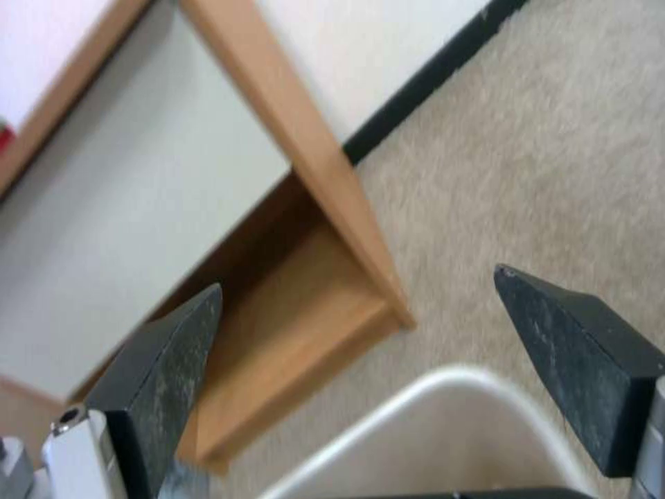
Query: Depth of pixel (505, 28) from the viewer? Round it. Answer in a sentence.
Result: It's 69 cm away.
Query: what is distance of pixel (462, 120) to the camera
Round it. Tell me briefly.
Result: 64 cm from the camera.
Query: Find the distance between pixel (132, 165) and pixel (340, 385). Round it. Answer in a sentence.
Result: It's about 37 cm.
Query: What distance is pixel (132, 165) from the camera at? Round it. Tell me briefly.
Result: Approximately 31 cm.
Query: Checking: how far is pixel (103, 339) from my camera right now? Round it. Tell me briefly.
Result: Roughly 39 cm.
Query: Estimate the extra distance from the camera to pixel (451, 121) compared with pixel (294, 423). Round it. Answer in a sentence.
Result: Pixel (451, 121) sits 11 cm further back.
